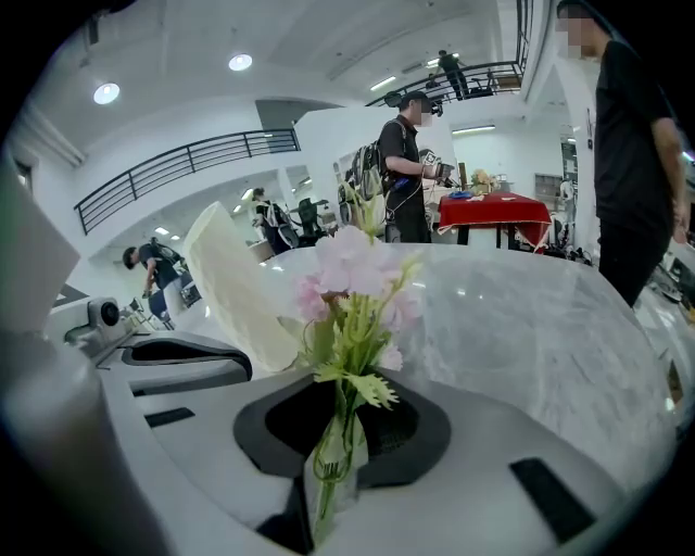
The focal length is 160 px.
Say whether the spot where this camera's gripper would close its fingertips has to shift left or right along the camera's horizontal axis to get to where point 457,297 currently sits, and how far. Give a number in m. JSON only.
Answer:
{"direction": "right", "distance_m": 0.177}

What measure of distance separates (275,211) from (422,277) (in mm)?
2771

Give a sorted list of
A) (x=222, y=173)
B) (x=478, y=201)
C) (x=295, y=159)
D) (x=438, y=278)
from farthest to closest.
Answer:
(x=295, y=159), (x=222, y=173), (x=478, y=201), (x=438, y=278)

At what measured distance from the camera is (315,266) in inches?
20.24

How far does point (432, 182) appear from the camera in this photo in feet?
7.698

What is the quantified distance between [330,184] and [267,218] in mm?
2182

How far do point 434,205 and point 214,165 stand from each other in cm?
475.9

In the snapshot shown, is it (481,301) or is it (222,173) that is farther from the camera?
(222,173)

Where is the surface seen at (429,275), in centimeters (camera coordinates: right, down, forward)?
(15.8, -1.7, 29.9)

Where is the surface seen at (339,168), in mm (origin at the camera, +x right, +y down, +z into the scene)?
(-211, -2682, 3340)

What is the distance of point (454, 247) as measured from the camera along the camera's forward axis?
0.368m

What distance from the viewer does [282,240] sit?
2.597m

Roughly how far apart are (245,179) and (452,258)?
494.4 centimetres

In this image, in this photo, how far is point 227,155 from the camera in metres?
2.802

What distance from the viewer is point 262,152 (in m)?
3.326

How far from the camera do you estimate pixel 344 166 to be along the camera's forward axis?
3221mm

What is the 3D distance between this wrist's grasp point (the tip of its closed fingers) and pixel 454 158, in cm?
336.3

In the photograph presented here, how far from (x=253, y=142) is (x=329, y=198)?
101.22 inches

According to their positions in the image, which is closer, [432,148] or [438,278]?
[438,278]

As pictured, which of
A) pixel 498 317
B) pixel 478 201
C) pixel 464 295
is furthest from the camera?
pixel 478 201

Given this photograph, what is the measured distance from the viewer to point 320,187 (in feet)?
13.276

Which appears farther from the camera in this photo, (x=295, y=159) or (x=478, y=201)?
(x=295, y=159)

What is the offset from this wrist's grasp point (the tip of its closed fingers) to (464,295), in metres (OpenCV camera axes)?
(0.188, -0.034, 0.117)

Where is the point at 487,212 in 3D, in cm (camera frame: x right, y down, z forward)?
(86.3, -44.7, 78.9)

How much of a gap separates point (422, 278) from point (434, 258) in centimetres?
8.5

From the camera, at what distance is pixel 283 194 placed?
13.043 ft
